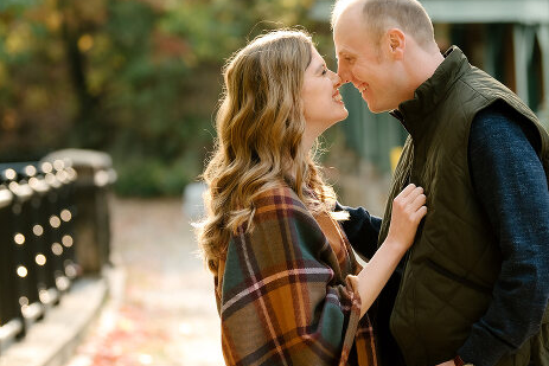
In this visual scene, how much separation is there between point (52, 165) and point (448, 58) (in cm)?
879

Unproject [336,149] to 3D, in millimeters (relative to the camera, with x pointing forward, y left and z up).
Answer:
(26869, -1535, 826)

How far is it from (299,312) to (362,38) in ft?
2.48

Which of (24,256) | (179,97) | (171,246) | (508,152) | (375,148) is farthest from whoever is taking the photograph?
(179,97)

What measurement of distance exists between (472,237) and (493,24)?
18.0 metres

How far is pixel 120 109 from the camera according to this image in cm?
3017

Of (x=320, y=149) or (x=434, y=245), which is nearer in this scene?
(x=434, y=245)

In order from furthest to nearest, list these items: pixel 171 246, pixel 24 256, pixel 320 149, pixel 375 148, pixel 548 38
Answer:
1. pixel 375 148
2. pixel 171 246
3. pixel 548 38
4. pixel 24 256
5. pixel 320 149

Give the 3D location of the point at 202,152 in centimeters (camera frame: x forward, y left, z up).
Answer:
(2927, 194, 83)

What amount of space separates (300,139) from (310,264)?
1.23 ft

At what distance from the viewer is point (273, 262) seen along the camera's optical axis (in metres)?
2.86

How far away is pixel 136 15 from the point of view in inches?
1148

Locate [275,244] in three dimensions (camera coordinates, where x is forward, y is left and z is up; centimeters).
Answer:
(287, 0, -16)

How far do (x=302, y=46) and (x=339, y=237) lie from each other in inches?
21.7

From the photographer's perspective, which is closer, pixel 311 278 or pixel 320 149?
pixel 311 278

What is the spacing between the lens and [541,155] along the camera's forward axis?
276 centimetres

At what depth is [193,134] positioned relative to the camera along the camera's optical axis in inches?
1158

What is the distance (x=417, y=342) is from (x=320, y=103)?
73 cm

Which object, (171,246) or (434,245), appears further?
(171,246)

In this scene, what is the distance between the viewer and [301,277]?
2.85 m

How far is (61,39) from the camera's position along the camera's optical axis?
30.6m

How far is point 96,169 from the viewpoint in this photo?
1184 cm

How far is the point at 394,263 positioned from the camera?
2.92 m
